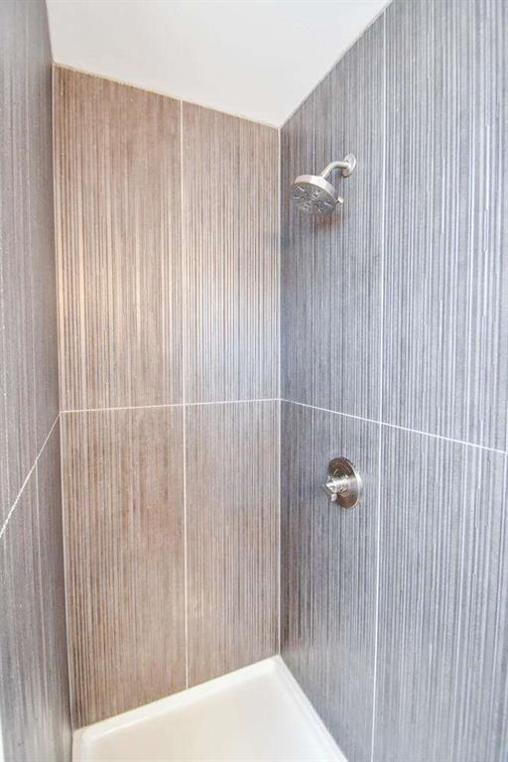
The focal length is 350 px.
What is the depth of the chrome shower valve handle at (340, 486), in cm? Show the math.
Endpoints: (342, 457), (342, 508)
Physical span ≈ 13.6 cm
Span in pixels = 508 - 457 = 51 px
Depth = focal length * physical span / span in pixels = 350 * 13.6 / 51 = 93.3 cm
